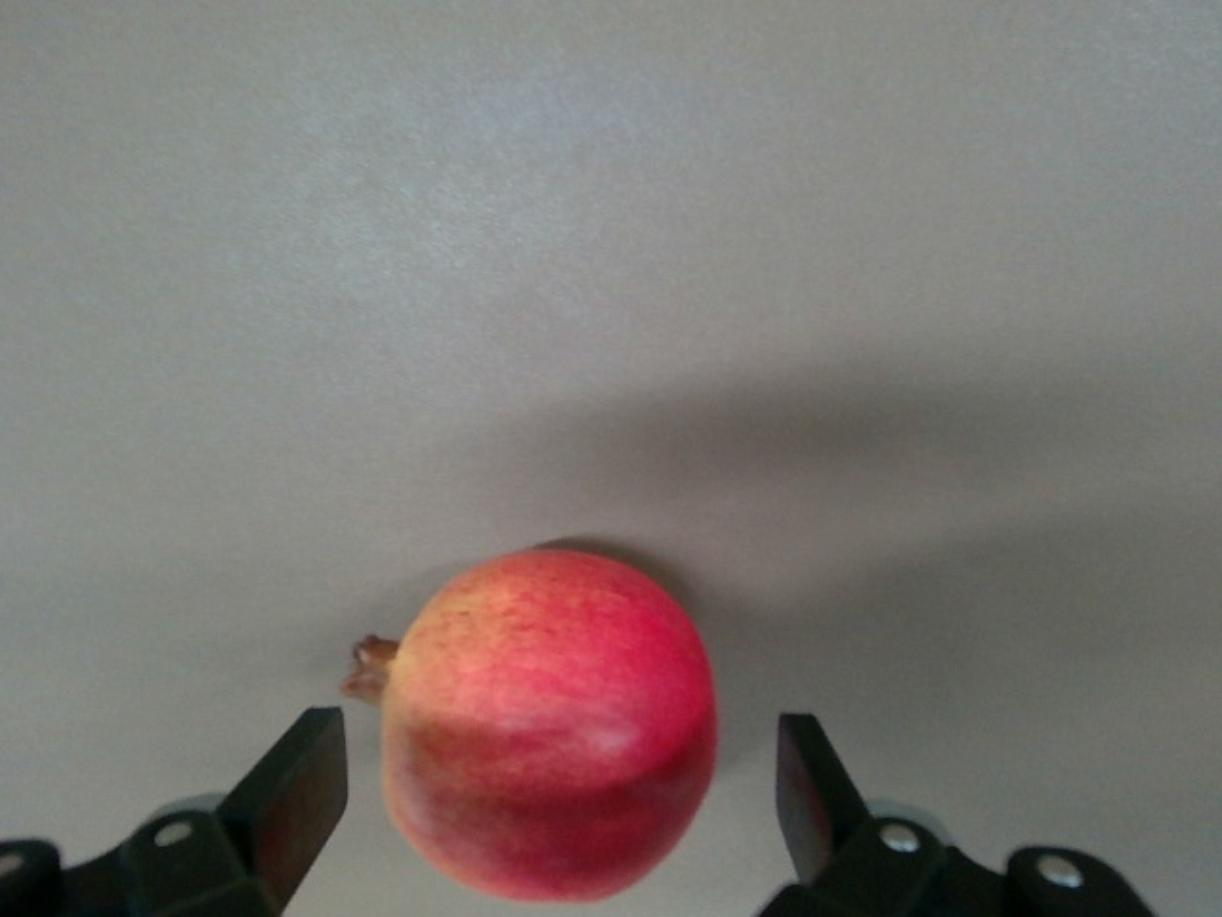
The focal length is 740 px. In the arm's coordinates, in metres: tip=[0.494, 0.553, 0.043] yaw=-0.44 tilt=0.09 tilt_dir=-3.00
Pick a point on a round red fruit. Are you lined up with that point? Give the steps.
Round red fruit: pixel (554, 726)
Spot straight below the gripper: (567, 730)
Error right in the image ≈ 0.000 m
Error up in the image ≈ 0.011 m
Image right, in the arm's axes = (cos(yaw), sin(yaw)) = (cos(-0.44), sin(-0.44)) = (0.905, -0.426)
Image up, in the arm's axes = (-sin(yaw), cos(yaw)) = (0.426, 0.905)
Move = error right * image right + error up * image up = 0.000 * (0.905, -0.426) + 0.011 * (0.426, 0.905) = (0.005, 0.010) m
Goal = tip + move = (0.494, 0.553) + (0.005, 0.010) = (0.499, 0.563) m
Distance to move = sqrt(0.005^2 + 0.010^2) = 0.011 m
Lined up (within 0.02 m)? 0.011 < 0.02, so yes
